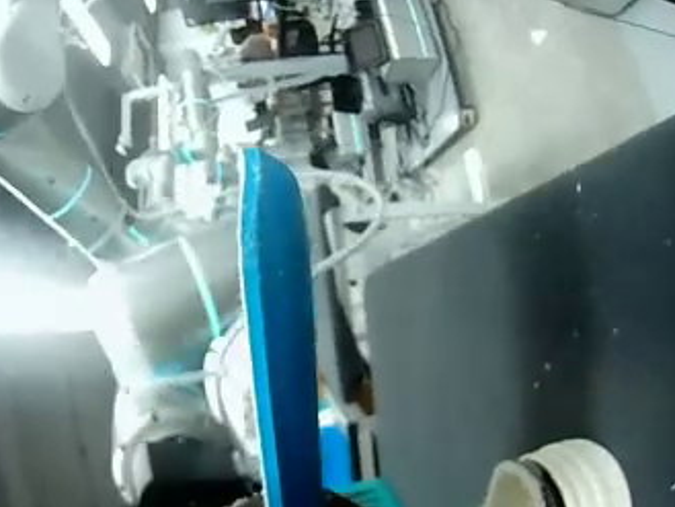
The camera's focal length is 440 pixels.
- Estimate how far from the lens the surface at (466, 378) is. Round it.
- 0.3 m
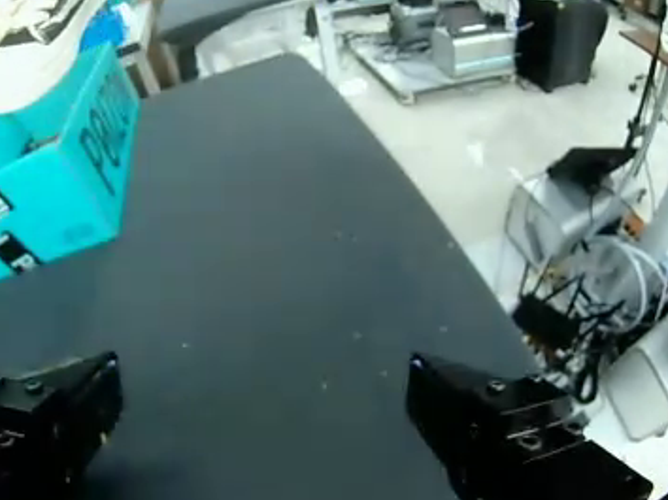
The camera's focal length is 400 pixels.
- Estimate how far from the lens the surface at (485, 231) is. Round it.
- 1.3 m
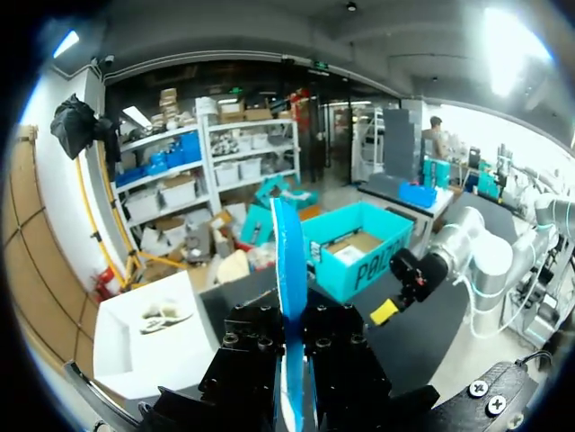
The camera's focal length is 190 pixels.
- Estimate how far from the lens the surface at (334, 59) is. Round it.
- 2.4 m
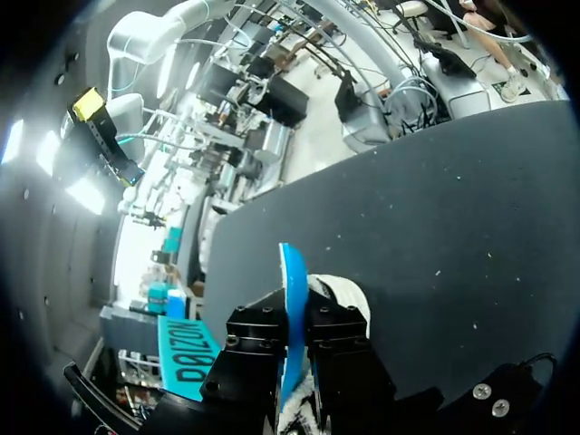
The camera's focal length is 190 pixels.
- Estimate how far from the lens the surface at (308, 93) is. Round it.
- 2.0 m
